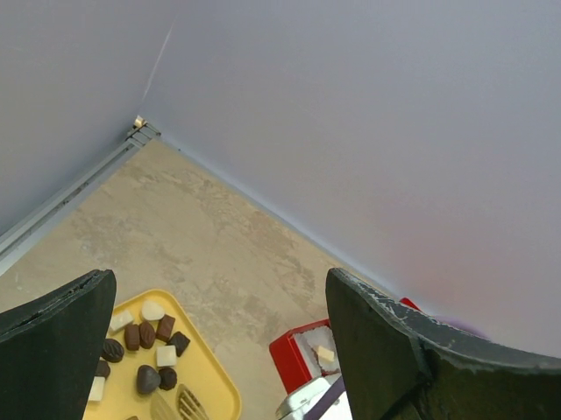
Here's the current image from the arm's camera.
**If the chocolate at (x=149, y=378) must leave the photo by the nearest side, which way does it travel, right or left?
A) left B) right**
A

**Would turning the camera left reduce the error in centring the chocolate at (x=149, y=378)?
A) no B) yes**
B

